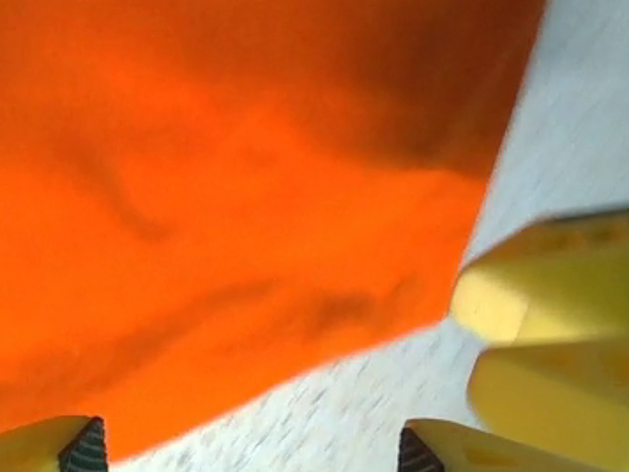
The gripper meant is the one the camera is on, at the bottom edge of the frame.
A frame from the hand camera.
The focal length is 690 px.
[request] What left-right and up-down translation of the end effector aligns it with the orange t-shirt at (x=94, y=92), leaving depth alone?
[reply] left 3.4 cm / up 2.5 cm
[request] From the tips of the fingers, how far forward along the approach axis is the orange t-shirt at (x=94, y=92)?
[reply] 7.7 cm
